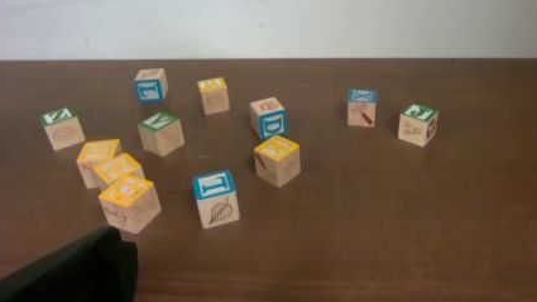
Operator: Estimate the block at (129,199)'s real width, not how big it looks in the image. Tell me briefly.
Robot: Probably around 4.4 cm.
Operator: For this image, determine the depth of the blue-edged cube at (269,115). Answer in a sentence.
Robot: It's roughly 42.9 cm from the lens.
